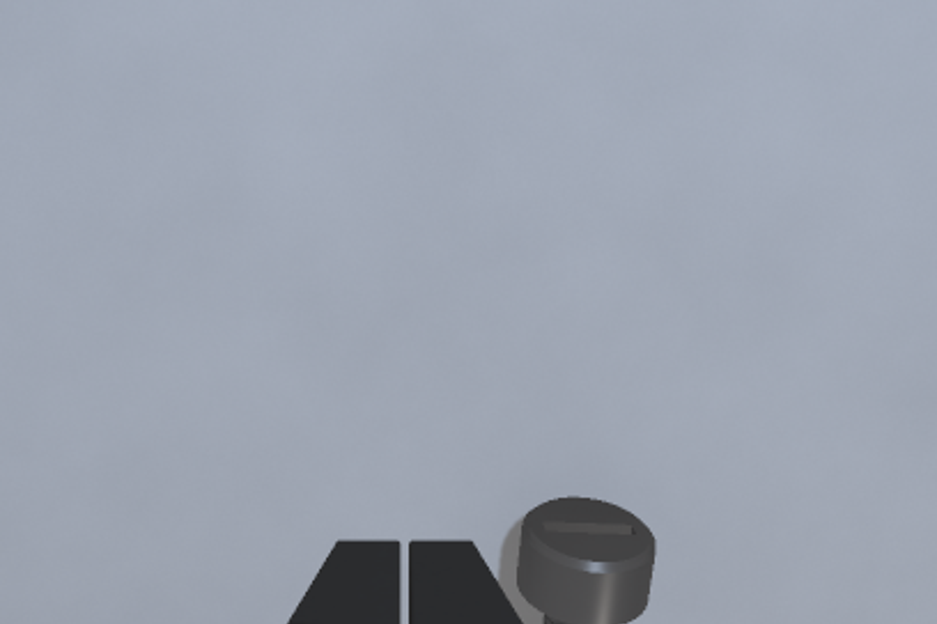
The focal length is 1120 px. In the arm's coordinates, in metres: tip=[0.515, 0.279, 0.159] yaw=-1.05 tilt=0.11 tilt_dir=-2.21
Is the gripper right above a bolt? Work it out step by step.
Bolt: at (584, 588)
Going straight down, the gripper lands at: (378, 247)
Error right in the picture ~ 0.044 m
Error up in the picture ~ -0.069 m
Picture right, in the arm's axes = (cos(yaw), sin(yaw)) = (cos(-1.05), sin(-1.05)) = (0.498, -0.867)
Picture up, in the arm's axes = (-sin(yaw), cos(yaw)) = (0.867, 0.498)
Move = error right * picture right + error up * picture up = 0.044 * (0.498, -0.867) + (-0.069) * (0.867, 0.498) = (-0.038, -0.073) m
New position = tip + move = (0.515, 0.279) + (-0.038, -0.073) = (0.477, 0.206) m
Distance to move = sqrt((-0.038)**2 + (-0.073)**2) = 0.082 m
Lined up (within 0.02 m)? 0.082 >= 0.02, so no
